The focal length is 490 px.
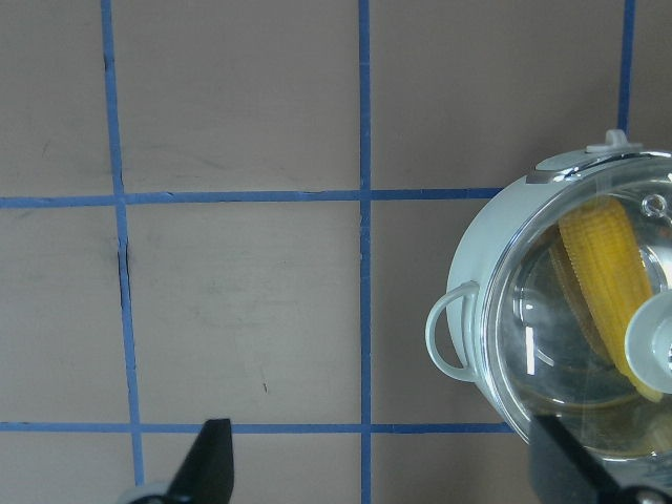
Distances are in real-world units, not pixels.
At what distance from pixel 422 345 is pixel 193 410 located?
9.66 inches

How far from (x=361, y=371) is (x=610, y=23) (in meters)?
0.403

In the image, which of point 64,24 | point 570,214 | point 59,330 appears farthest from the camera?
point 59,330

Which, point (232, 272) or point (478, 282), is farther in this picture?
point (232, 272)

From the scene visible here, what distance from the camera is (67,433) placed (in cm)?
51.2

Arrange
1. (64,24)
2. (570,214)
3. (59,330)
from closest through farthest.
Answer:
(570,214)
(64,24)
(59,330)

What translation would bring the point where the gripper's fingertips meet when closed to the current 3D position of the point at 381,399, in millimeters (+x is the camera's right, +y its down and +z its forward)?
(30, 93, 336)

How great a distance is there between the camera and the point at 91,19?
0.455m

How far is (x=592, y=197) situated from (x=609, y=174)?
19 mm

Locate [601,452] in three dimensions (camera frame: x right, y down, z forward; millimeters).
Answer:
(208, 161, 387)

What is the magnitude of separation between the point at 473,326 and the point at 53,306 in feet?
1.357

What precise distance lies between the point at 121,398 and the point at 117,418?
23 mm

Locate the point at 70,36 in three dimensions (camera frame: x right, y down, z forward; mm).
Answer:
(-255, -203, 457)

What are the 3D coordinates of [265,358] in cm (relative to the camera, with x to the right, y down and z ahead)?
(-7.7, 10.9, 49.4)

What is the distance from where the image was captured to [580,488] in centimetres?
11.4

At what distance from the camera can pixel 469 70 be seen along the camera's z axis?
451 millimetres

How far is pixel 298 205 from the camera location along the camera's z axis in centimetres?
47.2

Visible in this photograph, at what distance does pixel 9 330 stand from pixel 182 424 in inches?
7.95

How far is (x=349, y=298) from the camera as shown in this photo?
1.585ft

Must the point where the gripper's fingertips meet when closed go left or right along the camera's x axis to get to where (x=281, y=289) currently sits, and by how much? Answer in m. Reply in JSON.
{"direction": "left", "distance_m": 0.070}

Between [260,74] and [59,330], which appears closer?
[260,74]

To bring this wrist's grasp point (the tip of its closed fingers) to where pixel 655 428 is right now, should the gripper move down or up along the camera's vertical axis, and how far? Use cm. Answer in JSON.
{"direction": "down", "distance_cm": 8.6}

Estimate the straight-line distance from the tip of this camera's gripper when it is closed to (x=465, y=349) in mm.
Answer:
233

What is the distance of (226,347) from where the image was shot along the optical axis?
19.43 inches

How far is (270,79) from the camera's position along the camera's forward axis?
45.7 cm

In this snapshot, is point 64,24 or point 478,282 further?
point 64,24

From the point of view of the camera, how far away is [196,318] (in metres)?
0.491
